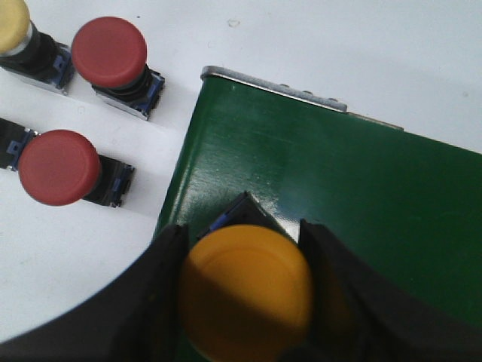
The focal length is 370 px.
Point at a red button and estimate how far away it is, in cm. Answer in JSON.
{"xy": [59, 165], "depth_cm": 18.4}
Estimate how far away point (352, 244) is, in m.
0.19
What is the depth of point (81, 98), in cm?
26.4
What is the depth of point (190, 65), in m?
0.27
